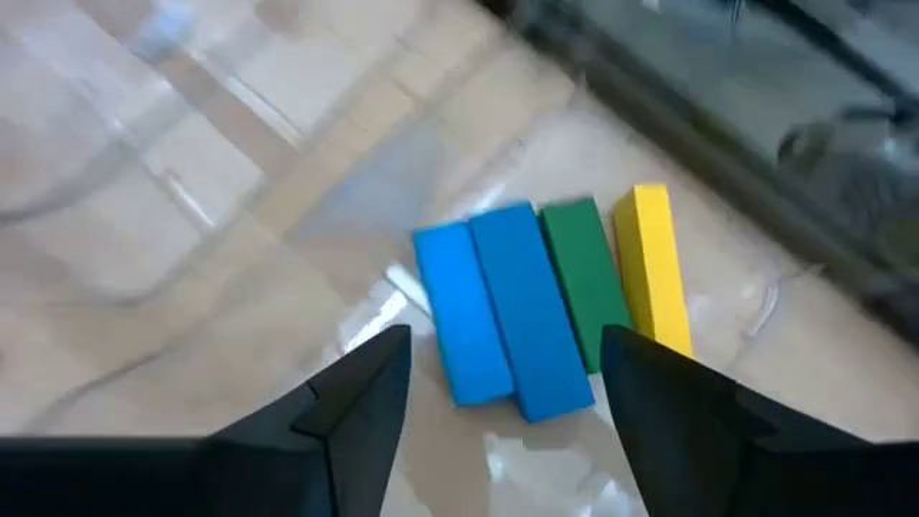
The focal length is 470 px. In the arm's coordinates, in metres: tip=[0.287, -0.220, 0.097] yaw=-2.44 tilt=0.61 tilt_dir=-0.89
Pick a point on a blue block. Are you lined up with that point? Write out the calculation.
Blue block: at (540, 345)
Where the gripper would land, going straight down: (487, 357)
Error right in the picture ~ 0.021 m
Error up in the picture ~ 0.005 m
Picture right, in the arm's axes = (cos(yaw), sin(yaw)) = (cos(-2.44), sin(-2.44)) = (-0.764, -0.645)
Picture up, in the arm's axes = (-sin(yaw), cos(yaw)) = (0.645, -0.764)
Move = error right * picture right + error up * picture up = 0.021 * (-0.764, -0.645) + 0.005 * (0.645, -0.764) = (-0.013, -0.017) m
Goal = tip + move = (0.287, -0.220) + (-0.013, -0.017) = (0.274, -0.237) m
Length of the move = sqrt((-0.013)**2 + (-0.017)**2) = 0.021 m
Lined up (within 0.02 m)? 0.021 >= 0.02, so no
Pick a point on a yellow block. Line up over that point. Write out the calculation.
Yellow block: at (642, 220)
Where the gripper would land, going straight down: (487, 357)
Error right in the picture ~ 0.067 m
Error up in the picture ~ 0.057 m
Picture right, in the arm's axes = (cos(yaw), sin(yaw)) = (cos(-2.44), sin(-2.44)) = (-0.764, -0.645)
Picture up, in the arm's axes = (-sin(yaw), cos(yaw)) = (0.645, -0.764)
Move = error right * picture right + error up * picture up = 0.067 * (-0.764, -0.645) + 0.057 * (0.645, -0.764) = (-0.014, -0.087) m
Goal = tip + move = (0.287, -0.220) + (-0.014, -0.087) = (0.273, -0.307) m
Length of the move = sqrt((-0.014)**2 + (-0.087)**2) = 0.088 m
Lined up to begin with (within 0.02 m)? 0.088 >= 0.02, so no
